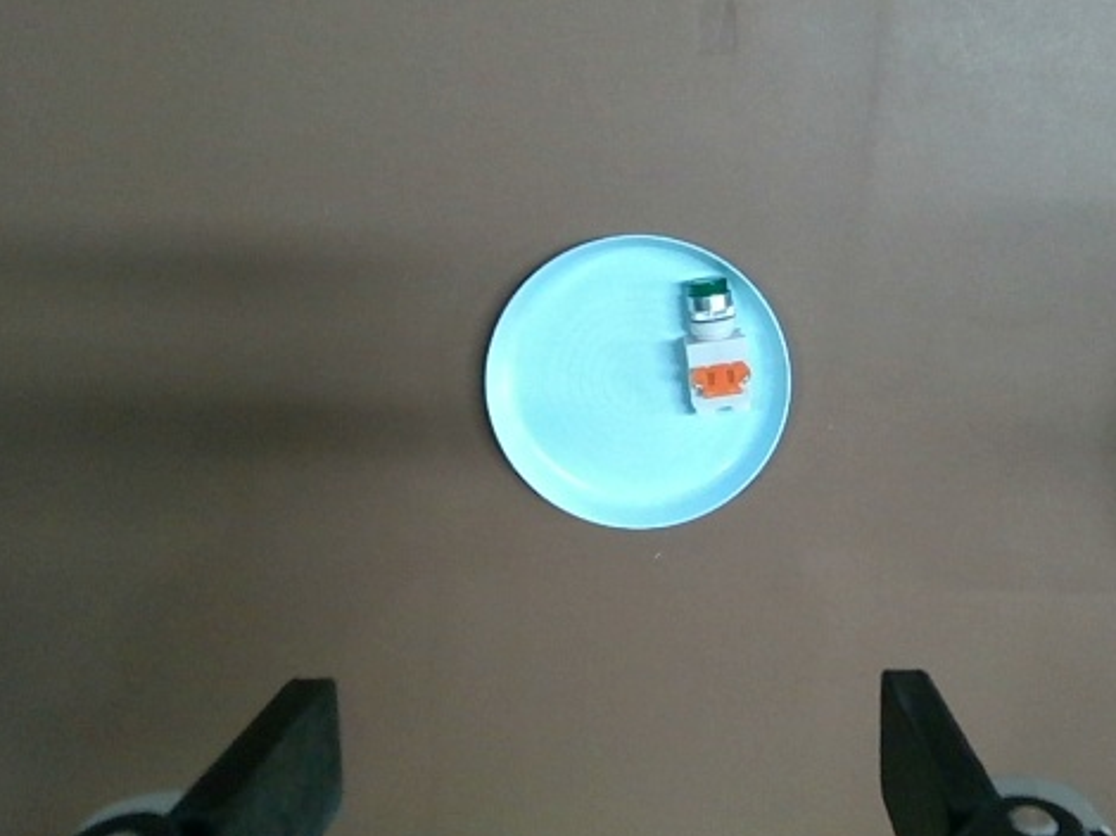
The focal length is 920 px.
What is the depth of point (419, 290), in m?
0.555
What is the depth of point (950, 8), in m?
0.525
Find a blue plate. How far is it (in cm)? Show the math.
Position in the image: (587, 402)
Opposite edges: (485, 382), (789, 382)
Apparent size = 789 − 485 = 304 px
True size ≈ 18.4 cm
Distance = focal length × true size / apparent size = 920 × 18.4 / 304 = 55.7 cm
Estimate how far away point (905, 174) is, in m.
0.547
